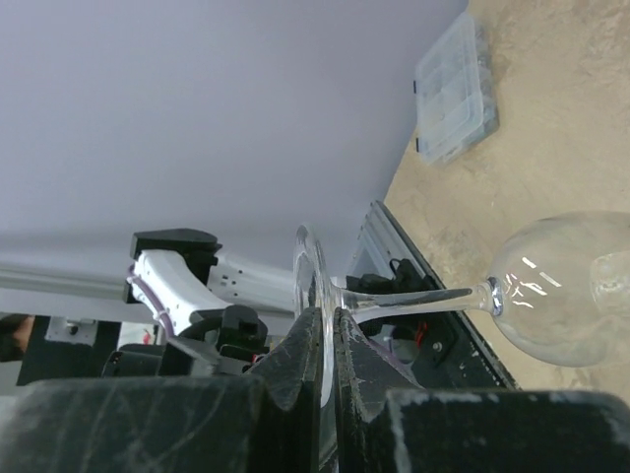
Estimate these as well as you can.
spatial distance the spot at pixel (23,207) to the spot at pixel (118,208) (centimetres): 15.4
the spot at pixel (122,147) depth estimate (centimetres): 74.2
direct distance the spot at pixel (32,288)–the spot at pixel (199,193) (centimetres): 36.8
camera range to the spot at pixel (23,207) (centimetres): 76.8
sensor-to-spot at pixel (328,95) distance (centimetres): 75.9
